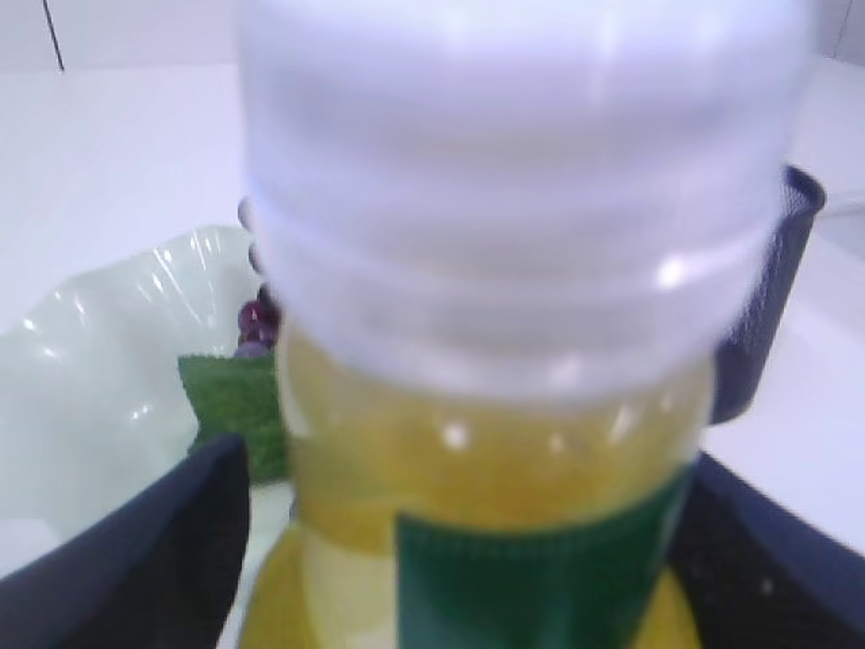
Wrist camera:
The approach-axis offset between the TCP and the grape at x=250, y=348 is 14 cm.
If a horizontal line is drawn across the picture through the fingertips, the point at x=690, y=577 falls below it.
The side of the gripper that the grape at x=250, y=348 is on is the left.
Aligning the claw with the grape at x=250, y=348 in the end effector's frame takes 8 cm to the left and 4 cm down.
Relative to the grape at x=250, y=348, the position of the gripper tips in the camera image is lower.
